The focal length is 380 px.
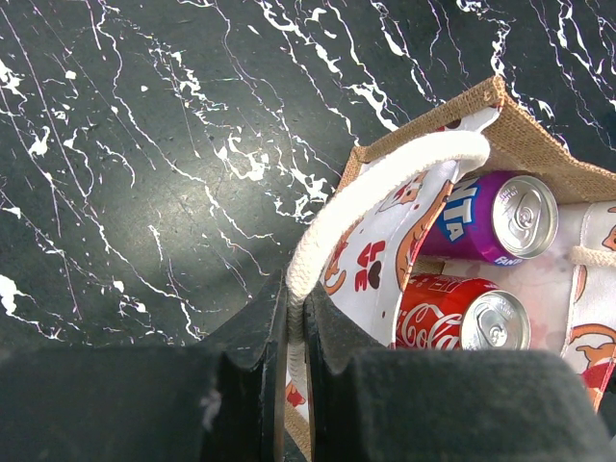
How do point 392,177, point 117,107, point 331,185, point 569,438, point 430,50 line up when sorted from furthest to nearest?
1. point 430,50
2. point 331,185
3. point 117,107
4. point 392,177
5. point 569,438

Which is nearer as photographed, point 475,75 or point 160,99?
point 160,99

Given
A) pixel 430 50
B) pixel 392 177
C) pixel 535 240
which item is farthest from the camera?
pixel 430 50

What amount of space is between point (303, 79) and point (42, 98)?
0.195 m

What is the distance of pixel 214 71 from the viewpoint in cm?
29.6

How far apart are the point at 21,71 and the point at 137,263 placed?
0.498ft

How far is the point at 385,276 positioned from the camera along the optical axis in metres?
0.168

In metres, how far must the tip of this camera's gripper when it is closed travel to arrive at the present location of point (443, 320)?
0.127

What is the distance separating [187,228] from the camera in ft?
0.934

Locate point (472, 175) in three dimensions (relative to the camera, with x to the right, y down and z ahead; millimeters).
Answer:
(121, -41, 266)

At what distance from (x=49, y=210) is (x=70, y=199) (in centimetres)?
1.5

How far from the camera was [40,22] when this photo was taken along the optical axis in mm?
260

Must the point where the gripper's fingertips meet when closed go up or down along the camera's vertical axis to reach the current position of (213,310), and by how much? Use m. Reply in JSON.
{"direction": "down", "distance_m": 0.040}

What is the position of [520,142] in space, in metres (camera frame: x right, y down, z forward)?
(0.121, -0.050, 0.207)

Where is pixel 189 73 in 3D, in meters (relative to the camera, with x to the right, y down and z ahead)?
(-0.087, -0.124, 0.290)

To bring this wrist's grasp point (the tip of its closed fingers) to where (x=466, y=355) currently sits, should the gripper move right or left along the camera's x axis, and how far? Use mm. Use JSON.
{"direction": "right", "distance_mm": 16}

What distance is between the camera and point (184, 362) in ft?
0.108

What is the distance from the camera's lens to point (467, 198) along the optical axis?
24.9 cm

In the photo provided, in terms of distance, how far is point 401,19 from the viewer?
0.354m

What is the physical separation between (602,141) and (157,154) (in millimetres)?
486

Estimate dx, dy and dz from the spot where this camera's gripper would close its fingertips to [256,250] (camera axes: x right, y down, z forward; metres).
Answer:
(-0.034, -0.005, 0.151)

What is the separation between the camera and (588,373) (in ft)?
0.697

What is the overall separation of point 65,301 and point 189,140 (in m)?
0.144

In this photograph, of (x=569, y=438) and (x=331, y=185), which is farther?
(x=331, y=185)

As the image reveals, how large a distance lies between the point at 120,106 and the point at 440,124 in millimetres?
223

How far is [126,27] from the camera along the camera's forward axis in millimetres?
277

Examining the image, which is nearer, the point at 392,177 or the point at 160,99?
the point at 392,177
